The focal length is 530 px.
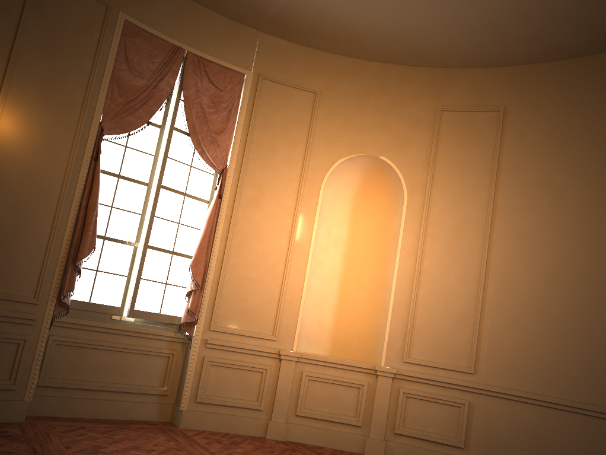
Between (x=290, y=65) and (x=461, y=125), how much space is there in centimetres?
200

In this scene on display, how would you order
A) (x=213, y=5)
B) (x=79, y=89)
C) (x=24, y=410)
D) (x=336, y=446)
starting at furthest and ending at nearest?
(x=213, y=5) > (x=336, y=446) > (x=79, y=89) > (x=24, y=410)

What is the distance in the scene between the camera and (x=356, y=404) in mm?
5314

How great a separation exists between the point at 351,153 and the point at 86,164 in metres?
2.70

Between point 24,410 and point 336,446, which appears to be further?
point 336,446

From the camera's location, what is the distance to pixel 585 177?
194 inches

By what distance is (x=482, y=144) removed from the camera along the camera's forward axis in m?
5.59

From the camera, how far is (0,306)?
14.2ft

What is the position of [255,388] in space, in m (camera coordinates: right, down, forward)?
(-0.48, 1.65, 5.34)

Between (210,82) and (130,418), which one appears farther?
(210,82)

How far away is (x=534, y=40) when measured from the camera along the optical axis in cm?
516

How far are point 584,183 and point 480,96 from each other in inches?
58.7

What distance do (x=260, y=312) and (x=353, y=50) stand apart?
3.08 meters

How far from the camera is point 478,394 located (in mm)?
4968

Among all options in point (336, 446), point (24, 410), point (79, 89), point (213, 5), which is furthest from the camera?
point (213, 5)

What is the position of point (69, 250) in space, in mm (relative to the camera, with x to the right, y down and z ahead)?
(-2069, 208, 4753)

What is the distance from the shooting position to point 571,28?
489cm

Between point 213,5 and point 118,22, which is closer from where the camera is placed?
point 118,22

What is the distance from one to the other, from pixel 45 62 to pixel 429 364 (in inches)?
176

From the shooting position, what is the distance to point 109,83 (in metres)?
5.04

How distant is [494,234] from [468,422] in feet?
6.19

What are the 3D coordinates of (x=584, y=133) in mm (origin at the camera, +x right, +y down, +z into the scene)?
(2739, -919, 5047)

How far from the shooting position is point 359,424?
5239 mm
